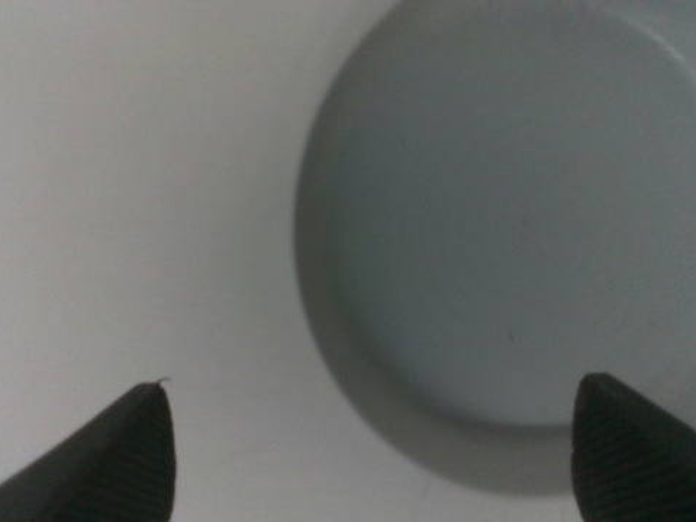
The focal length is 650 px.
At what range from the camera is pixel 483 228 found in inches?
9.50

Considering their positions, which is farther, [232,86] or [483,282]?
[483,282]

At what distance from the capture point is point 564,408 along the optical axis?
25.2cm

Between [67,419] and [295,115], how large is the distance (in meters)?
0.127

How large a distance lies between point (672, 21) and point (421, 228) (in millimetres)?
127

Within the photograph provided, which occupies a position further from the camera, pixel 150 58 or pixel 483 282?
pixel 483 282

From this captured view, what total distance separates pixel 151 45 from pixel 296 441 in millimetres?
144

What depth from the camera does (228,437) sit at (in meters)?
0.230

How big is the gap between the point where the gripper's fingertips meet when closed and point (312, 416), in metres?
0.121

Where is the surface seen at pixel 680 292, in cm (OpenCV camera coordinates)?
(13.2, 1.2, 25.9)

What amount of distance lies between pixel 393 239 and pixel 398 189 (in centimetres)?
1.8

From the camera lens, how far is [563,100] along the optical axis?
0.800 feet

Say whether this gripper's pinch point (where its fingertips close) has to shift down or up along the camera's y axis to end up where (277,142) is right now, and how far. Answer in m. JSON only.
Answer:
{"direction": "up", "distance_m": 0.070}

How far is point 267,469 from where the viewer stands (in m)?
0.233

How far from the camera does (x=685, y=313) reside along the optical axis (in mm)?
260

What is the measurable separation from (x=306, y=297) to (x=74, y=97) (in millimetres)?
100

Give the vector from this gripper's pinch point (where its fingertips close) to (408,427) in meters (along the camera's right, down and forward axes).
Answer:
(0.016, 0.031, 0.118)

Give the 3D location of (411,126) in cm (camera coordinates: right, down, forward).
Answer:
(2.2, -4.8, 23.3)

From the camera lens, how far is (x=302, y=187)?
0.226m

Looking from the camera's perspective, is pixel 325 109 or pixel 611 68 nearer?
pixel 325 109

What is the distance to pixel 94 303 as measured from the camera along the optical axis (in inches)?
8.62

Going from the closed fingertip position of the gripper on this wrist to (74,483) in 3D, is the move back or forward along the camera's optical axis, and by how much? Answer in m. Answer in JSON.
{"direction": "back", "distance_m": 0.035}

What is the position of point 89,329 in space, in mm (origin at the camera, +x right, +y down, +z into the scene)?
(-86, 23, 219)

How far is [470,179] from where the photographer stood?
0.239 metres

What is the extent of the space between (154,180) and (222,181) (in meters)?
0.022
